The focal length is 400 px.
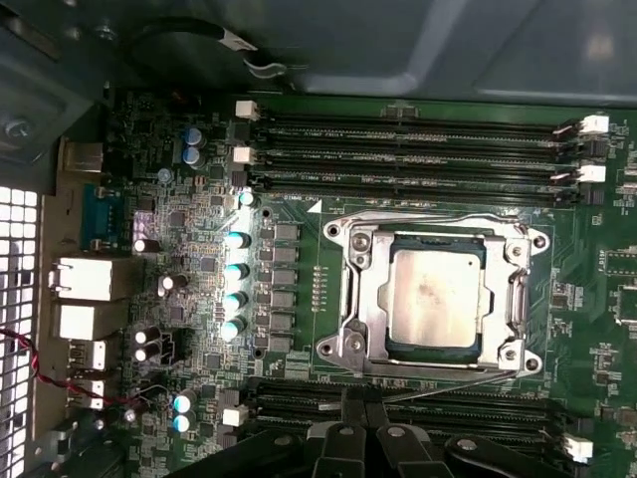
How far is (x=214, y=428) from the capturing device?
7.40 inches

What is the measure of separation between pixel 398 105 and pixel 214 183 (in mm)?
94

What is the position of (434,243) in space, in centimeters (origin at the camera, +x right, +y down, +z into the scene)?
(5.4, -0.1, 18.0)

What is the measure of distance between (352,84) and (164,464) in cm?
20.3

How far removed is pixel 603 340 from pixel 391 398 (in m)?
0.10

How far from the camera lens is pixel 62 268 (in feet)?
0.53

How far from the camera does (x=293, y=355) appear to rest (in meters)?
0.19

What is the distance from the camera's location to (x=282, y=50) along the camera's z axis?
6.09 inches

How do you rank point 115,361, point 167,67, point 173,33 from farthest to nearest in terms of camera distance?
point 115,361 > point 167,67 > point 173,33

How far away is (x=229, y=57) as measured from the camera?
0.16m

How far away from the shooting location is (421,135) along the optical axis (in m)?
0.18

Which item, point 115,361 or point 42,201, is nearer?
point 42,201

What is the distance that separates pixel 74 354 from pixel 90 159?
0.285 feet

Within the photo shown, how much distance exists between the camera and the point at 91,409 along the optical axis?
0.18m

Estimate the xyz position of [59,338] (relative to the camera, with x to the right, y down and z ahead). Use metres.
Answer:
(-0.111, 0.039, 0.168)

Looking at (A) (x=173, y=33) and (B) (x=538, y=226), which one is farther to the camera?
(B) (x=538, y=226)

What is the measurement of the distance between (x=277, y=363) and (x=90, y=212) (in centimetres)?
11.1

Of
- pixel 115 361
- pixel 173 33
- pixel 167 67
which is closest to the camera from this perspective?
pixel 173 33

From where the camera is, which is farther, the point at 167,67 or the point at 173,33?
the point at 167,67

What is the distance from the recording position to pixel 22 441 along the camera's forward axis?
15.4 centimetres

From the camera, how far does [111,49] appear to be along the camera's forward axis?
0.14 meters

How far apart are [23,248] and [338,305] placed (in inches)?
5.12

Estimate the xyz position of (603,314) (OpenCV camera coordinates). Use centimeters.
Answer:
(13.1, 3.1, 17.8)
